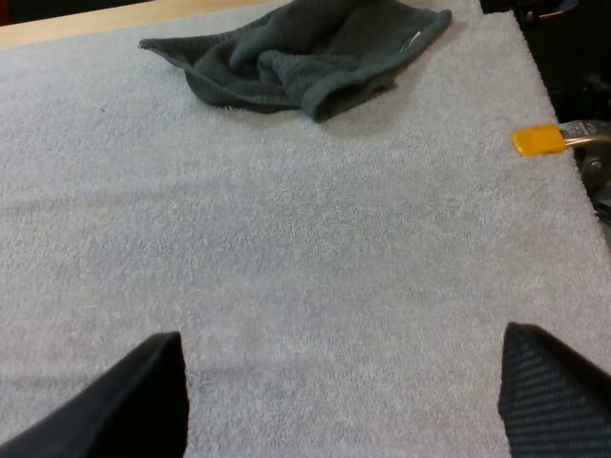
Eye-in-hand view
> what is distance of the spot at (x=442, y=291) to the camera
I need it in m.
Approximately 0.378m
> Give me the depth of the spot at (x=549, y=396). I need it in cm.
Approximately 9.6cm
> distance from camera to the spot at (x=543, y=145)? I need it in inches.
Approximately 17.5in
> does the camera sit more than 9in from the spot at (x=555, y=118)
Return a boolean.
True
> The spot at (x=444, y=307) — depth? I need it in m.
Approximately 0.370m
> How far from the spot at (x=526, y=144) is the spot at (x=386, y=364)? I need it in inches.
Approximately 8.4in
